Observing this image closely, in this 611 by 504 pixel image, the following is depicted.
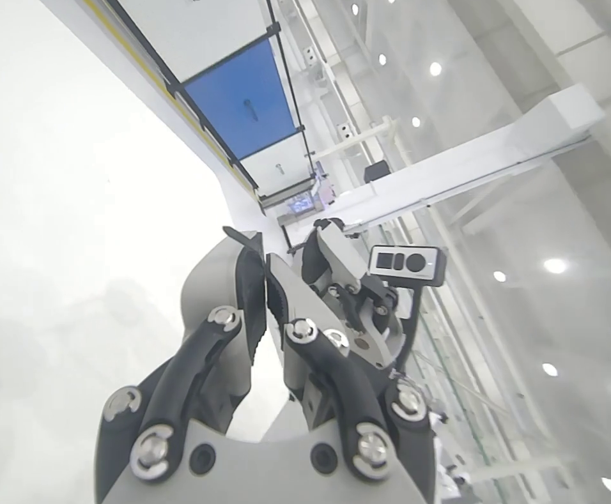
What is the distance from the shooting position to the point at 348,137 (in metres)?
5.623

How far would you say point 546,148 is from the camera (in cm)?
325.3

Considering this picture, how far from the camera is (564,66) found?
10.573 ft

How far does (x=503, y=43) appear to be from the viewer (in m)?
3.743

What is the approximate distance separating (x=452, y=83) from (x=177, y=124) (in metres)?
4.056

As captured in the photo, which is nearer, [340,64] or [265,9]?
[265,9]

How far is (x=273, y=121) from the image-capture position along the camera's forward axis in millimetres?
2972

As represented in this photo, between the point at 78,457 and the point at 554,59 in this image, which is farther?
the point at 554,59

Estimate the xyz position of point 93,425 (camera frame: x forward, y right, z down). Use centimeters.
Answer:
(18.9, -15.6, 12.8)

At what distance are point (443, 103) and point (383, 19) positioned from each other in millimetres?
1957

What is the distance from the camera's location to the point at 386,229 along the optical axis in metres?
5.691

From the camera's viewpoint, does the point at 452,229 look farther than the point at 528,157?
Yes

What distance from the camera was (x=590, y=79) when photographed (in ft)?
10.375

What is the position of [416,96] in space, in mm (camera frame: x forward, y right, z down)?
(5125, 1812, -2601)

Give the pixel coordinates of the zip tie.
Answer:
(238,236)

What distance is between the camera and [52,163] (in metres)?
0.234

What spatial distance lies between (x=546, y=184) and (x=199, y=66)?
4177 mm

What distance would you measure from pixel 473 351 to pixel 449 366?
0.540 metres
